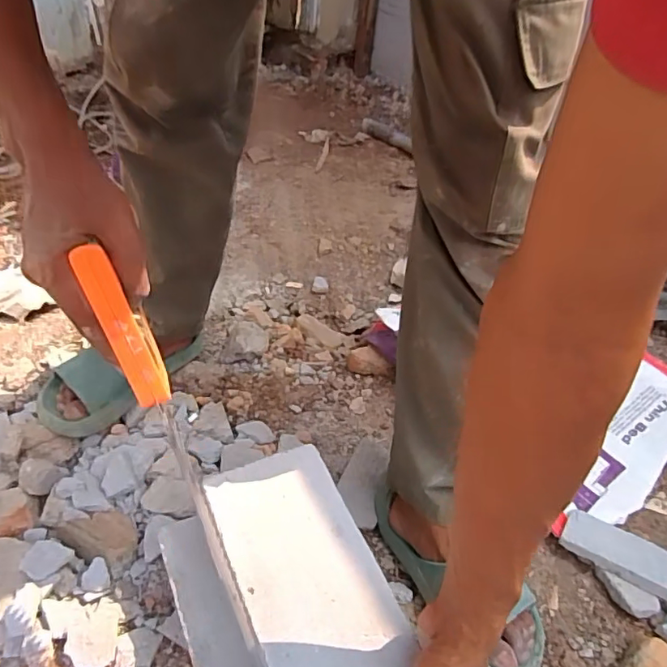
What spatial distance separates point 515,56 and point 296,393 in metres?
0.603

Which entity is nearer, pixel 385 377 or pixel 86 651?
pixel 86 651

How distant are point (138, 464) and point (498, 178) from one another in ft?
1.935

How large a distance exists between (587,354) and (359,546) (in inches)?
13.62

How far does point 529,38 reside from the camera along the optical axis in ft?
1.404

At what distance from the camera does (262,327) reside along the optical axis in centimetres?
102.7

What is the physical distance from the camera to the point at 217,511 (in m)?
0.520

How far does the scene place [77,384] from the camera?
0.764 m

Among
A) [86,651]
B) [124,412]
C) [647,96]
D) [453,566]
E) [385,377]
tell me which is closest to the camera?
[647,96]

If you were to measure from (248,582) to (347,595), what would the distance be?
97mm

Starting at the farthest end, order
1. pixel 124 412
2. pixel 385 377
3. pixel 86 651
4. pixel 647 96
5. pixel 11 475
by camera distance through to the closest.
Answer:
1. pixel 385 377
2. pixel 124 412
3. pixel 11 475
4. pixel 86 651
5. pixel 647 96

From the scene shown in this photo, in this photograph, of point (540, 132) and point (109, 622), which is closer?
point (540, 132)

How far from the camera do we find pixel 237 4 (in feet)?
1.815

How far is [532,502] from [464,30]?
1.183ft

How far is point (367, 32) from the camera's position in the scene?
215.3 cm

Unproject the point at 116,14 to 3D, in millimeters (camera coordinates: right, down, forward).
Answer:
(-208, -299, 547)

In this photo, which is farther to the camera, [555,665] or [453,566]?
[555,665]

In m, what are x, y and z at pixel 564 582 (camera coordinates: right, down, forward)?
(0.311, 0.336, 0.657)

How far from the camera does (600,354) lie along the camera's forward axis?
246 millimetres

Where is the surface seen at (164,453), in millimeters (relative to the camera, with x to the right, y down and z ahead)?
(-249, 181, 749)

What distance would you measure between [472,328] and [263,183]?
3.571 ft

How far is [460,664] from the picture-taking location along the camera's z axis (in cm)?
36.5

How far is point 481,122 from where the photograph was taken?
1.506 feet
